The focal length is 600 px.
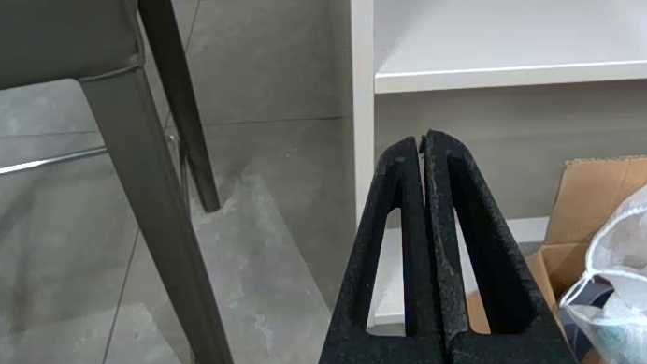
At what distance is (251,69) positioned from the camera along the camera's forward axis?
1.381m

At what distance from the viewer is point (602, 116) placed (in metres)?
0.962

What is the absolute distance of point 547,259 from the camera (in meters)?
0.650

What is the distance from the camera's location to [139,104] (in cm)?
43.6

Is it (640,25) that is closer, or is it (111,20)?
(111,20)

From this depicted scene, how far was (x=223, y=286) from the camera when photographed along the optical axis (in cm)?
92.6

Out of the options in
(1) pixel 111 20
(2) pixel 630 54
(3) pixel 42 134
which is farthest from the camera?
(3) pixel 42 134

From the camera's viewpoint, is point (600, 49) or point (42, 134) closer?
point (600, 49)

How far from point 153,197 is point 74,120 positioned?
884 millimetres

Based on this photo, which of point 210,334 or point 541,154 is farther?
point 541,154

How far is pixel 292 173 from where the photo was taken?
110.5 centimetres

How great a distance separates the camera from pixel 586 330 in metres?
0.545

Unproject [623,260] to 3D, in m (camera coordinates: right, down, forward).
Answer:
(0.293, 0.077, 0.568)

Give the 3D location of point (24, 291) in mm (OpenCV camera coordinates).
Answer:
(-446, 164, 947)

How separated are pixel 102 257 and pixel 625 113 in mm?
881

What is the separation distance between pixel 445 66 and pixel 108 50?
26.6 centimetres

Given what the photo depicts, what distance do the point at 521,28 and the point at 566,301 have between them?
26.5 centimetres

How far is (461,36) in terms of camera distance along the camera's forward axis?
55.0 centimetres

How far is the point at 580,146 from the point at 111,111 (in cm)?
76.0

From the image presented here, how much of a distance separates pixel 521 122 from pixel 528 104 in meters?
0.032

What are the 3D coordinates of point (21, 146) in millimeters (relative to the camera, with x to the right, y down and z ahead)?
(-584, -70, 1222)

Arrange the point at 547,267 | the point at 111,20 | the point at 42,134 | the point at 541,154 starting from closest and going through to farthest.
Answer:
the point at 111,20
the point at 547,267
the point at 541,154
the point at 42,134

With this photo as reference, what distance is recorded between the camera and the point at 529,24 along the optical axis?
1.837 ft
